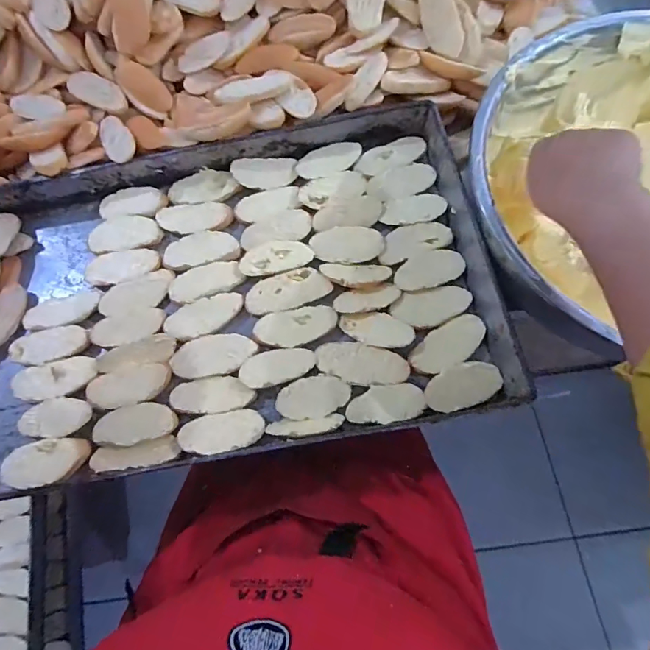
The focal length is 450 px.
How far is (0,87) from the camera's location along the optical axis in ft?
1.838

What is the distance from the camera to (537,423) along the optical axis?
112.6cm

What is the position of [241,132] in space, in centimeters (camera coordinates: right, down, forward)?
(-10.2, -23.5, 52.2)

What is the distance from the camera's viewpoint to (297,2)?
584 millimetres

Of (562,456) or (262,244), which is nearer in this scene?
(262,244)

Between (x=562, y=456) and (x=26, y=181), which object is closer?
(x=26, y=181)

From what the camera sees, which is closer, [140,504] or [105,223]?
[105,223]

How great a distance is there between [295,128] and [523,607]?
1.101 m

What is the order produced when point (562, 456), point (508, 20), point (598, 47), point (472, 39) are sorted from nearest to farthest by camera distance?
point (598, 47)
point (472, 39)
point (508, 20)
point (562, 456)

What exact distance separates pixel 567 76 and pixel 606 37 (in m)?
0.049

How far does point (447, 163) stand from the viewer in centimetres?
52.6

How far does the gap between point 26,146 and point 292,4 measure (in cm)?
39.9

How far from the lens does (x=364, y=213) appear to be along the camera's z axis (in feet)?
1.799

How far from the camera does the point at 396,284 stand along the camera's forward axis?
1.712 feet

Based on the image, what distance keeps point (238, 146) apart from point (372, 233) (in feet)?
0.650

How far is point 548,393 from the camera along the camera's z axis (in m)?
1.109

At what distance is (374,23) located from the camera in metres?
0.562

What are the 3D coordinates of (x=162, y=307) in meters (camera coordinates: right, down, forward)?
(-0.195, -0.024, 0.526)

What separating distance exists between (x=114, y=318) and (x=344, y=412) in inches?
11.11

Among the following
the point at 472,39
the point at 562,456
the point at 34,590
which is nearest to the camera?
the point at 472,39

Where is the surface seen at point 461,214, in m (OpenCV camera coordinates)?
(0.156, -0.130, 0.522)

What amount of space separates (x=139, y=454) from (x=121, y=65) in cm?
48.0

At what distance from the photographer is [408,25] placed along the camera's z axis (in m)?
0.575
